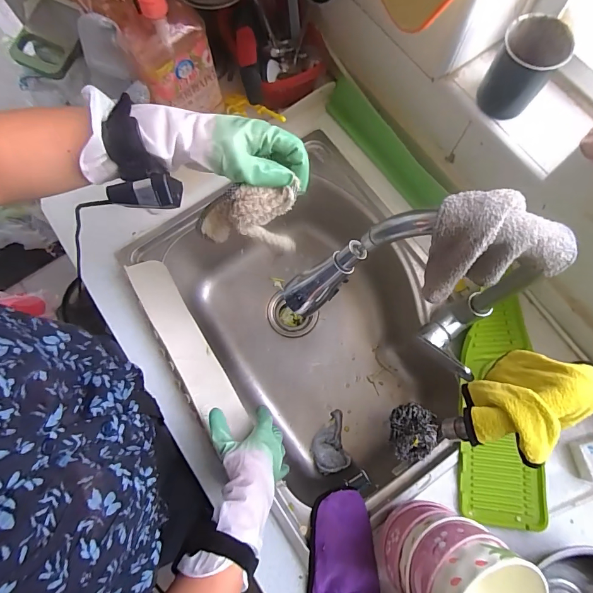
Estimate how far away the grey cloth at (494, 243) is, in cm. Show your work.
Endpoints: (423, 276), (576, 239)
Actual size ≈ 13.1 cm
Size in pixels = sqrt((576 - 423)^2 + (276 - 239)^2) = 157 px
Focal length ≈ 380 px
Depth = focal length * actual size / size in pixels = 380 * 13.1 / 157 = 31.7 cm
